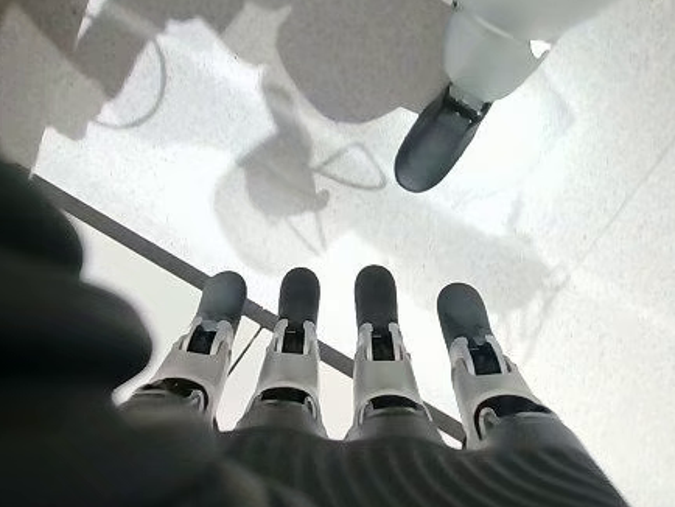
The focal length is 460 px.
Give me the range from the camera to the point at (136, 190). [cm] Answer in a sentence. -> That's 60.3 centimeters.
Please estimate how far the point at (136, 190) lies from the point at (532, 176). [cm] Answer in a sentence. -> I'd say 49.4 centimeters.
The point at (431, 299) from the point at (489, 132), distance? [cm] Tell me briefly. -> Straight line: 20.8 centimeters.
I need the actual distance from the point at (367, 53) to the point at (232, 30), not the on-screen one. [cm] Tell me briefly. -> Estimated: 16.3 centimeters.
Can you tell how far the point at (431, 299) is from the camera? [cm] Tell me briefly. -> Estimated at 60.4 centimeters.
At what distance from the camera does the point at (367, 53) appear? [cm] Tell me briefly. -> 56.0 centimeters or so.
What's the camera's distance to the point at (532, 176)? [cm] Answer in a sentence. -> That's 57.0 centimeters.
How far is the point at (489, 132) from where the picture was taken? [cm] Answer in a sentence. -> I'd estimate 56.7 centimeters.
